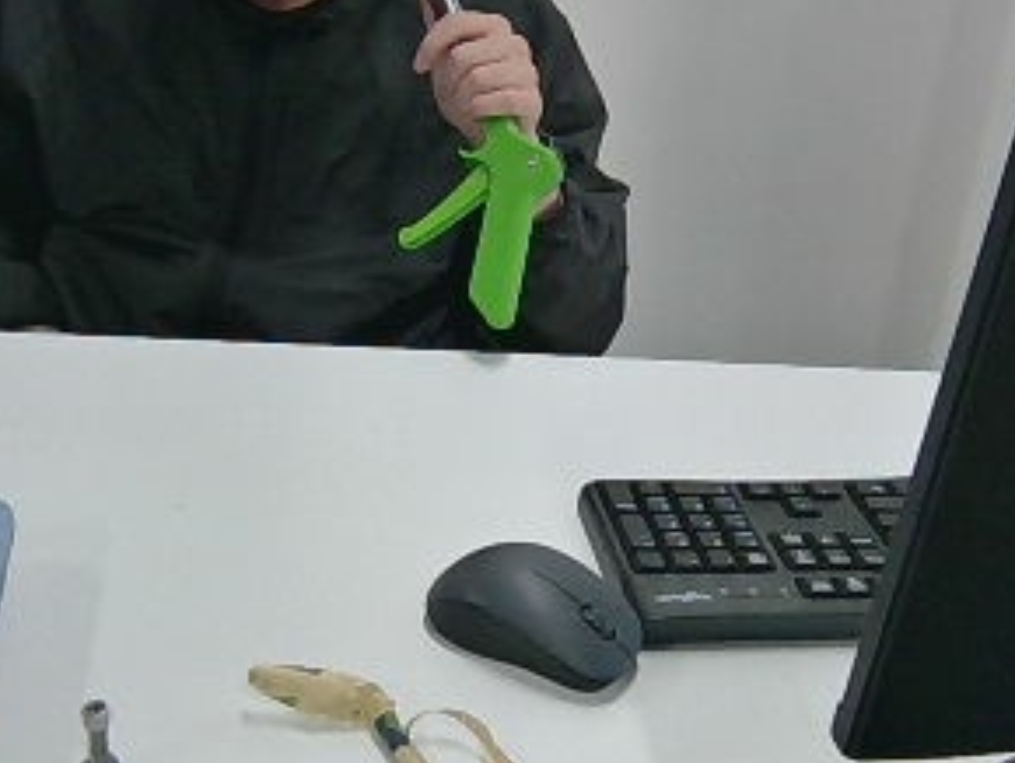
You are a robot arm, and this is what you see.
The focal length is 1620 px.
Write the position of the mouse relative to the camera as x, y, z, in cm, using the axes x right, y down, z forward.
(-0.8, 8.1, 76.1)
